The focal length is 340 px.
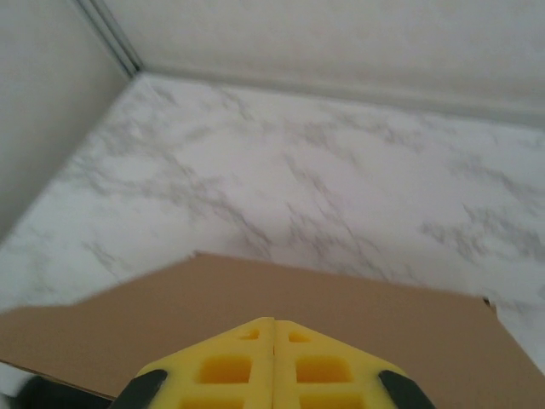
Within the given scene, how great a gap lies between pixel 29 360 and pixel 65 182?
1.508 feet

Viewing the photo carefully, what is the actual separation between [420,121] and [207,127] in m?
0.31

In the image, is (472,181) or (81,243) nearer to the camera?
(472,181)

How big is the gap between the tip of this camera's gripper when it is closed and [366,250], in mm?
292

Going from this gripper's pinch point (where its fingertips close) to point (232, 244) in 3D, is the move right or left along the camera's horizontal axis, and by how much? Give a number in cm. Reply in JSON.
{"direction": "left", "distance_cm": 5.0}

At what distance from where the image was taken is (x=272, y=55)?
521 millimetres

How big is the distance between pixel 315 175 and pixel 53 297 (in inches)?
14.74

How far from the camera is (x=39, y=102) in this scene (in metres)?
0.55

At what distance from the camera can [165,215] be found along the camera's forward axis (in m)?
0.46

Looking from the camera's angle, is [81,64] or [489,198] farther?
[81,64]

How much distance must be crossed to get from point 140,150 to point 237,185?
19.2cm

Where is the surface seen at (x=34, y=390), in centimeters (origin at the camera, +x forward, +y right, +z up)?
(22.5, -16.1, -12.4)

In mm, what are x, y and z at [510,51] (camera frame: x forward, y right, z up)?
(369, 265, 173)

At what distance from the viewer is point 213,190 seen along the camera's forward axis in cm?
45.8

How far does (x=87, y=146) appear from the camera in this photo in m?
0.57

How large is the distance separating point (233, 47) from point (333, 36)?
17.5 centimetres

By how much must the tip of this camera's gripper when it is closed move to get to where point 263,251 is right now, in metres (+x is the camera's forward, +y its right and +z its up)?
(0.302, -0.011, -0.016)

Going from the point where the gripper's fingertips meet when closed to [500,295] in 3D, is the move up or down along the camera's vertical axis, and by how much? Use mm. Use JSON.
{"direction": "down", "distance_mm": 47}

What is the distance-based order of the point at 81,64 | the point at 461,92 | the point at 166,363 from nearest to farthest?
the point at 166,363
the point at 461,92
the point at 81,64

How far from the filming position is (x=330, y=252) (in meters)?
0.38

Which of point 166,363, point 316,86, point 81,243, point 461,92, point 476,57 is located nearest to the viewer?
point 166,363

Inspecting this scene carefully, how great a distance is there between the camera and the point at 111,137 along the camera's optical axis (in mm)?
568

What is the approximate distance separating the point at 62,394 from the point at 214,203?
0.27 metres

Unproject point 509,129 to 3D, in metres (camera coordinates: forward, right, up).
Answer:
(0.399, 0.285, 0.093)

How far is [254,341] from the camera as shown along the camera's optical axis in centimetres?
7.7

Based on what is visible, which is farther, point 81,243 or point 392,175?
point 81,243

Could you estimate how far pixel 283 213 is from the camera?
414mm
